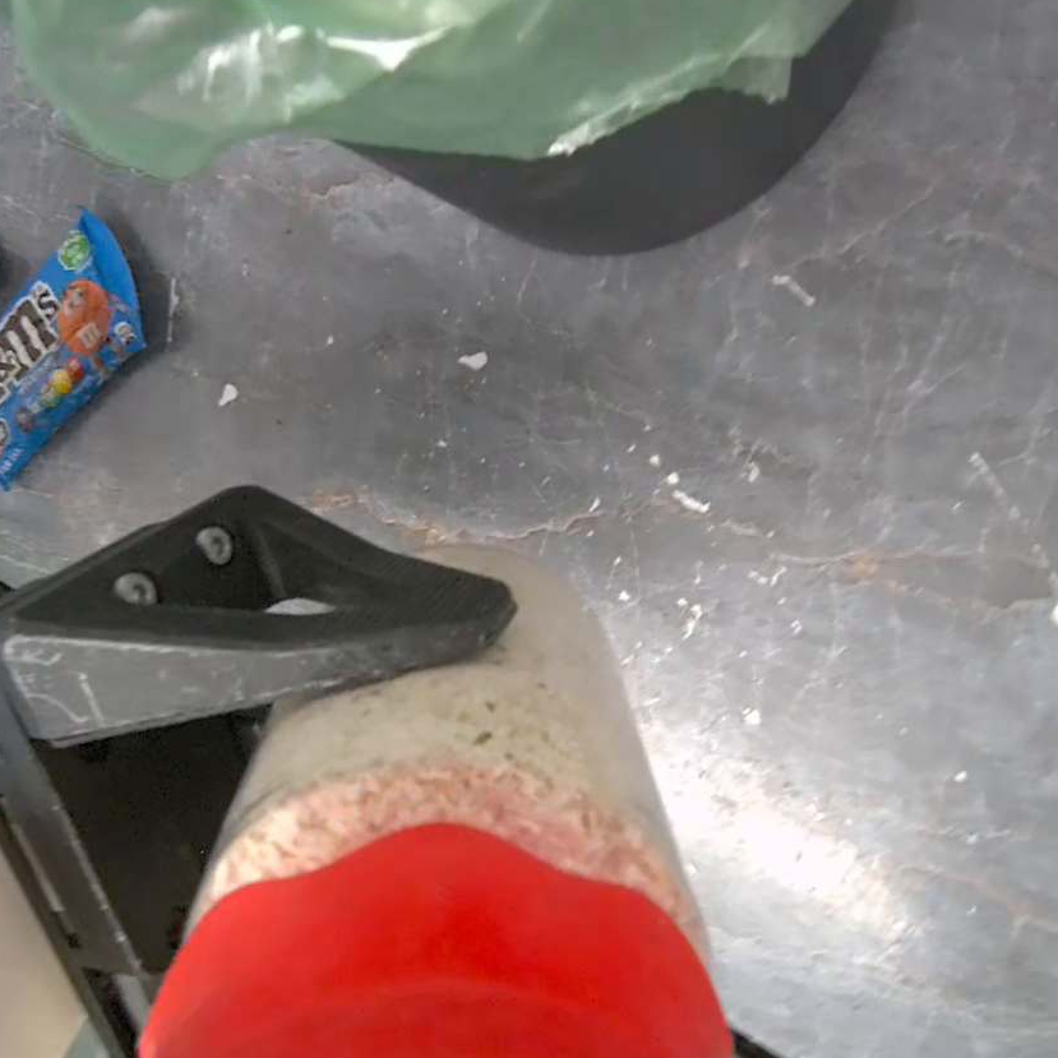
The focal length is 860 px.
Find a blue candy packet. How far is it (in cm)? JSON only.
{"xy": [63, 337], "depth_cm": 38.9}
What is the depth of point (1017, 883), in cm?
29.7
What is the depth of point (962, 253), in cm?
27.0
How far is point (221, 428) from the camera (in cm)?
38.5
